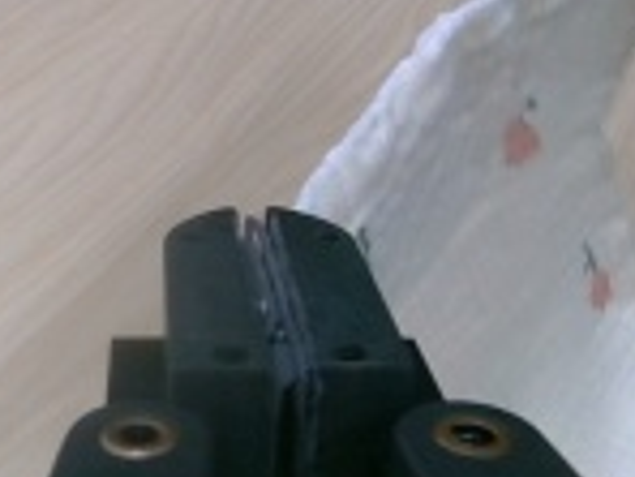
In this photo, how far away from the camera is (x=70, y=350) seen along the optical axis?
33.0 cm

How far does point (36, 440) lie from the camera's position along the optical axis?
0.300 m

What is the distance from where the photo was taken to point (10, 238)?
36.9cm

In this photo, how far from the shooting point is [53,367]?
0.323 m

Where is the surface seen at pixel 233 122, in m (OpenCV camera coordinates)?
(-0.042, -0.057, 0.456)

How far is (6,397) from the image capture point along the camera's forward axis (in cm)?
31.0

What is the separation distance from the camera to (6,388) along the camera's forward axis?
1.027 feet

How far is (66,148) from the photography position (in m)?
0.419

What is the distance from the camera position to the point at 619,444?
1.124ft

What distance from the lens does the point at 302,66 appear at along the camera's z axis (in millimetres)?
504

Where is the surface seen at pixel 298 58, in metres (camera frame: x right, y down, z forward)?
(-0.012, -0.098, 0.511)

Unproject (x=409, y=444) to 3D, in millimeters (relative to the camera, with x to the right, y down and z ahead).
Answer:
(6, 15, 70)
